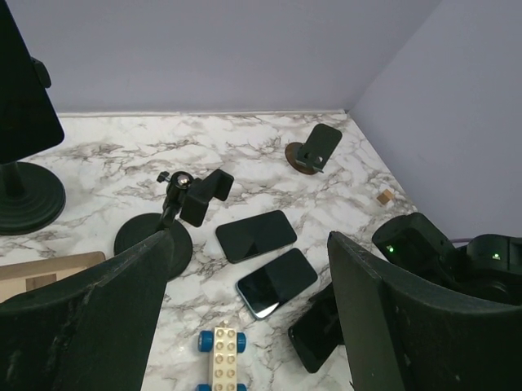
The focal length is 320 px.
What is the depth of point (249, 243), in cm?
55.3
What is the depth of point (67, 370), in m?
0.071
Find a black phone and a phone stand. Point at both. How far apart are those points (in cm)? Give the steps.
Black phone: pixel (316, 334), depth ≈ 47.6 cm
Phone stand: pixel (308, 156), depth ≈ 69.8 cm
Gap in the image plane ≈ 29.6 cm
Depth gap = 69.8 - 47.6 = 22.2 cm
Distance = sqrt(gap in the image plane^2 + depth gap^2) = sqrt(29.6^2 + 22.2^2) = 37.0 cm
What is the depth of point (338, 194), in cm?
73.7
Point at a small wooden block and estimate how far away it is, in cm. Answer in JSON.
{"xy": [387, 195], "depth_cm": 77.6}
